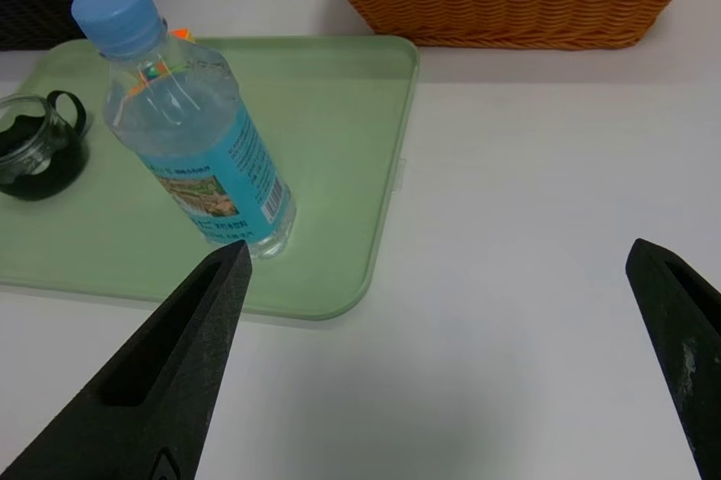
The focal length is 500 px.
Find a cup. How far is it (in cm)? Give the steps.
Location: (40, 166)
Edge pixels: (19, 94), (19, 198)
Apparent size = 198 - 94 = 104 px
Real size ≈ 8.5 cm
Distance from the camera = focal length × real size / apparent size = 500 × 8.5 / 104 = 40.9 cm
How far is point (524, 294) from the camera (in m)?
0.30
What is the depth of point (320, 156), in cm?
38.0
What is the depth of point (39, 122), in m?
0.40
